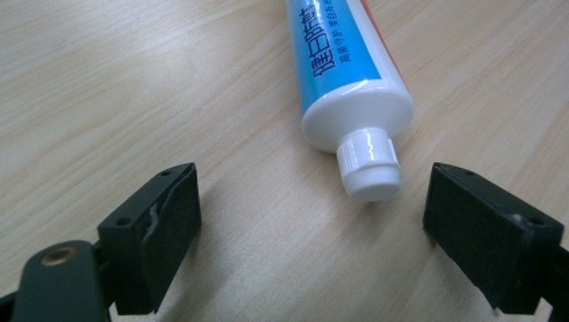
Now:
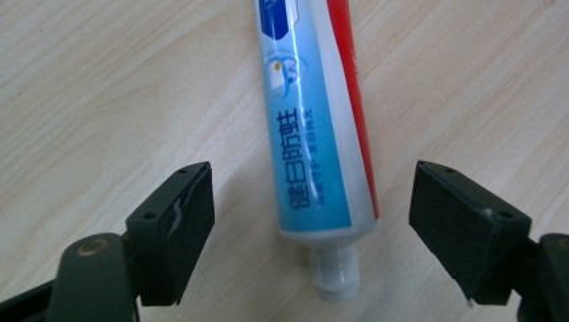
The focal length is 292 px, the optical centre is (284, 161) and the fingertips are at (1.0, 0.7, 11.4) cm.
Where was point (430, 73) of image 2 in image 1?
[440, 40]
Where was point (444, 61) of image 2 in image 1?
[452, 32]
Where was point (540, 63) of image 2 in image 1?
[547, 33]
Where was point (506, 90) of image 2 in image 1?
[520, 51]
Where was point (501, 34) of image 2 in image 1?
[499, 15]
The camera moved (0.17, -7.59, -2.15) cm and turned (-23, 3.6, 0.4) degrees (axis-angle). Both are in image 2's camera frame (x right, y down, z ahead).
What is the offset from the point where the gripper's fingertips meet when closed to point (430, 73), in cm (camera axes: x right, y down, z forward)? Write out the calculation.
Match in image 1: (440, 40)
Lens distortion: small
With the camera's turn undone = (440, 40) rotated by (23, -3.6, -0.4) degrees = (459, -129)
Shift in y = -129 - 73 = -202 px
Pixels from centre = -129 - 161 = -290 px
Depth = (focal length * move down - pixels from centre * move ahead) / shift = (292 * (-7.59) - (-290) * (-2.15)) / (-202) = (-2216.28 - 623.5) / (-202) = -2839.78 / (-202) = 14.1 cm
Right of the camera = (x - centre x) * depth / focal length = (430 - 284) * 14.1 / 292 = 7.0 cm
Down from the camera = (y - centre y) * depth / focal length = (73 - 161) * 14.1 / 292 = -4.2 cm
Offset = (right, down, depth) - fingertips = (7.0, -4.2, 14.1) - (1.0, 0.7, 11.4) = (6.0, -4.9, 2.7) cm
If I closed now, would that point be between the fingertips? no
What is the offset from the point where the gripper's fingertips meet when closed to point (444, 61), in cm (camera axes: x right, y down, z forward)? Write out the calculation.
Match in image 1: (452, 32)
Lens distortion: small
With the camera's turn undone = (452, 32) rotated by (23, -3.6, -0.4) degrees = (476, -141)
Shift in y = -141 - 61 = -202 px
Pixels from centre = -141 - 161 = -302 px
Depth = (focal length * move down - pixels from centre * move ahead) / shift = (292 * (-7.59) - (-302) * (-2.15)) / (-202) = (-2216.28 - 649.3) / (-202) = -2865.58 / (-202) = 14.2 cm
Right of the camera = (x - centre x) * depth / focal length = (444 - 284) * 14.2 / 292 = 7.8 cm
Down from the camera = (y - centre y) * depth / focal length = (61 - 161) * 14.2 / 292 = -4.9 cm
Offset = (right, down, depth) - fingertips = (7.8, -4.9, 14.2) - (1.0, 0.7, 11.4) = (6.8, -5.6, 2.8) cm
If I closed now, would that point be between the fingertips? no
